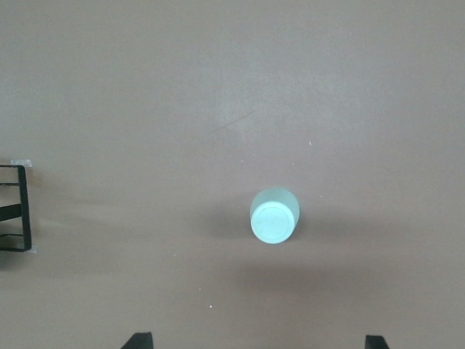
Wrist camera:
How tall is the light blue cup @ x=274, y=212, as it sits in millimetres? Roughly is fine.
85 millimeters
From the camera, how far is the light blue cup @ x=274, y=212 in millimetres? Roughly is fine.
459 millimeters
